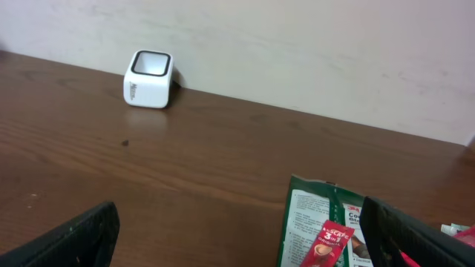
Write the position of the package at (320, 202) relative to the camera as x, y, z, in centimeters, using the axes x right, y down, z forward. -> 11.7, 9.7, 32.9
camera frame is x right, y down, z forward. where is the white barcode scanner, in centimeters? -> -17.2, -10.6, 47.0
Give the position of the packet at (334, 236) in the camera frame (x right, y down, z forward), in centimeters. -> 11.6, 12.2, 27.9
